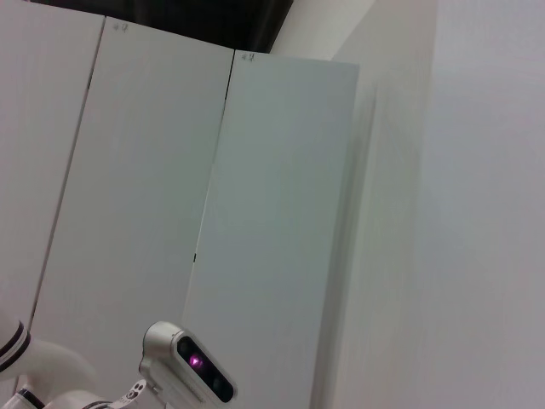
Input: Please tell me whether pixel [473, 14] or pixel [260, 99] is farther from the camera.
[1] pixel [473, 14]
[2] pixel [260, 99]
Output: 2
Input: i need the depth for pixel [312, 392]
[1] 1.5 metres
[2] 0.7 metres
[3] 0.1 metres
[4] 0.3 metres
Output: 1
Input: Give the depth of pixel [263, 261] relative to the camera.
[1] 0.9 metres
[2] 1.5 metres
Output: 2
